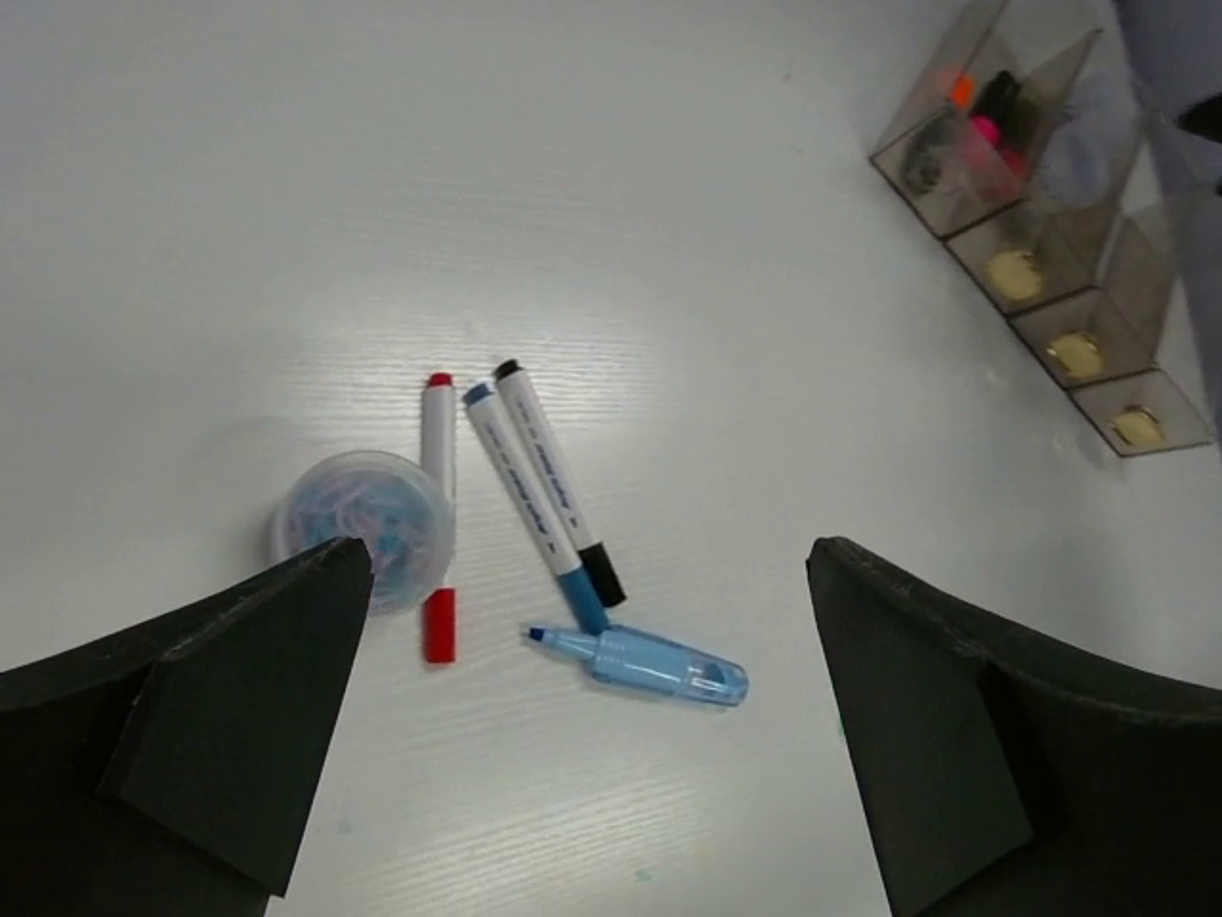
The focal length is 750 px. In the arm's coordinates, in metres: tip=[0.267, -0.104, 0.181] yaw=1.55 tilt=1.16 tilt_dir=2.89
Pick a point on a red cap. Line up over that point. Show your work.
Red cap: pixel (440, 610)
Where the gripper would land: (410, 591)
Gap right in the picture: about 0.015 m
Gap up in the picture: about -0.007 m
Picture right, in the arm's axes = (cos(yaw), sin(yaw)) = (cos(1.55), sin(1.55)) = (0.021, 1.000)
Picture up, in the arm's axes = (-sin(yaw), cos(yaw)) = (-1.000, 0.021)
Move = gap right * picture right + gap up * picture up = 0.015 * (0.021, 1.000) + (-0.007) * (-1.000, 0.021) = (0.007, 0.015) m
Goal = tip + move = (0.267, -0.104) + (0.007, 0.015) = (0.274, -0.089) m
Distance to move = sqrt(0.007^2 + 0.015^2) = 0.017 m
Lined up before the move (within 0.02 m)? 0.017 < 0.02, so yes
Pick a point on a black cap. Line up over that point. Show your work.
Black cap: pixel (596, 562)
Where the gripper would land: (410, 591)
Gap right in the picture: about 0.088 m
Gap up in the picture: about 0.016 m
Picture right, in the arm's axes = (cos(yaw), sin(yaw)) = (cos(1.55), sin(1.55)) = (0.021, 1.000)
Picture up, in the arm's axes = (-sin(yaw), cos(yaw)) = (-1.000, 0.021)
Move = gap right * picture right + gap up * picture up = 0.088 * (0.021, 1.000) + 0.016 * (-1.000, 0.021) = (-0.014, 0.088) m
Goal = tip + move = (0.267, -0.104) + (-0.014, 0.088) = (0.253, -0.016) m
Distance to move = sqrt((-0.014)^2 + 0.088^2) = 0.089 m
Lined up before the move (within 0.02 m)? 0.089 >= 0.02, so no
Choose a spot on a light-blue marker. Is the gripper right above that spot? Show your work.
Light-blue marker: pixel (493, 428)
Where the gripper would land: (410, 591)
Gap right in the picture: about 0.036 m
Gap up in the picture: about 0.074 m
Picture right, in the arm's axes = (cos(yaw), sin(yaw)) = (cos(1.55), sin(1.55)) = (0.021, 1.000)
Picture up, in the arm's axes = (-sin(yaw), cos(yaw)) = (-1.000, 0.021)
Move = gap right * picture right + gap up * picture up = 0.036 * (0.021, 1.000) + 0.074 * (-1.000, 0.021) = (-0.073, 0.038) m
Goal = tip + move = (0.267, -0.104) + (-0.073, 0.038) = (0.194, -0.066) m
Distance to move = sqrt((-0.073)^2 + 0.038^2) = 0.082 m
Lined up (within 0.02 m)? 0.082 >= 0.02, so no
